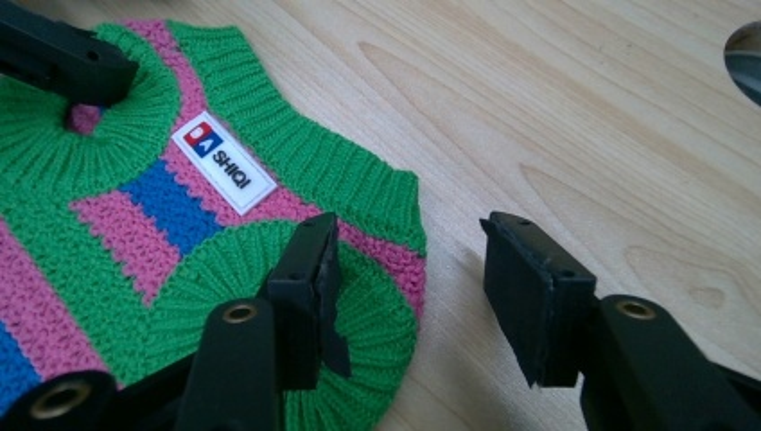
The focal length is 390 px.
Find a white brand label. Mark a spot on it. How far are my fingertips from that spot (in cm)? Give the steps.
Where the fingertips would meet: pixel (410, 238), depth ~ 11.2 cm
White brand label: pixel (228, 166), depth ~ 11.5 cm
Forward = object depth - fingertip depth = 11.5 - 11.2 = 0.3 cm
Right of the fingertips ~ -5.3 cm
Down from the fingertips ~ -2.1 cm
Straight-line distance = sqrt(forward**2 + right**2 + down**2) = sqrt(0.3**2 + (-5.3)**2 + (-2.1)**2) = 5.7 cm
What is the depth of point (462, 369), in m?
0.10
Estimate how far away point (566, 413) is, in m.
0.10
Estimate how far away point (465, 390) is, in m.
0.10
